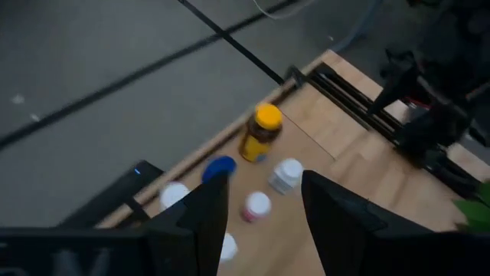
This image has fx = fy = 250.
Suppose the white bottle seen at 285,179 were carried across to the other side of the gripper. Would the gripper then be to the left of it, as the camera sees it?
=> no
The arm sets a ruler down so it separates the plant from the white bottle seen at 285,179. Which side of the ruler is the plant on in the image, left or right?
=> right
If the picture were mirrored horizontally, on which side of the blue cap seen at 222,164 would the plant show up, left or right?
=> left
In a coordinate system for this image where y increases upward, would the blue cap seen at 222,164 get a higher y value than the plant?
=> yes
